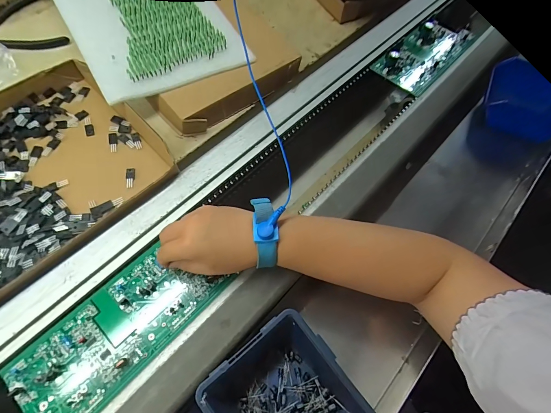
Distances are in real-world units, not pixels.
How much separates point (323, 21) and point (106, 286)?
561 millimetres

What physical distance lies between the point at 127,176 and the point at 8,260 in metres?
0.149

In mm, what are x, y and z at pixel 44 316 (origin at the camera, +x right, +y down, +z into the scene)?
(-231, 110, 308)

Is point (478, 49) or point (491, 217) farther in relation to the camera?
point (478, 49)

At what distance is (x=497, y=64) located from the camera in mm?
522

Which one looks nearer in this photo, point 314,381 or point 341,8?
point 314,381

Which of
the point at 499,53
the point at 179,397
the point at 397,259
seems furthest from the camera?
the point at 499,53

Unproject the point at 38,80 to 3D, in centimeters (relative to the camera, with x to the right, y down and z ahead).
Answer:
(-31.3, -16.7, 40.7)

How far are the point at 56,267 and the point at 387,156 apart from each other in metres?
0.410

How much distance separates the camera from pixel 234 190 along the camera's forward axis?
431 mm

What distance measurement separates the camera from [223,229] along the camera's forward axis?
29.4cm

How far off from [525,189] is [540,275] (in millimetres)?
234

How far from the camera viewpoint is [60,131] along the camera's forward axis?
405mm

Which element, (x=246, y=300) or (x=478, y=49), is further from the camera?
(x=478, y=49)

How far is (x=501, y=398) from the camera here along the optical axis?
0.685 ft

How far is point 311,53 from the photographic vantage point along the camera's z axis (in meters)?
0.536

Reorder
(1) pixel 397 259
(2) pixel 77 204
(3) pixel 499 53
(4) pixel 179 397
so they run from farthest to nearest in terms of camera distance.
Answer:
(3) pixel 499 53
(2) pixel 77 204
(1) pixel 397 259
(4) pixel 179 397

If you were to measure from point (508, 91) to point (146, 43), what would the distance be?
0.698 m

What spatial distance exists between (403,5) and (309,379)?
2.151 feet

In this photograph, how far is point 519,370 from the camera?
0.204 meters

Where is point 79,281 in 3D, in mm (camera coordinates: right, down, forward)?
(-205, 78, 321)

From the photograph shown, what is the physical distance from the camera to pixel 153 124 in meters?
0.437

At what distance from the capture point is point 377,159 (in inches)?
16.05
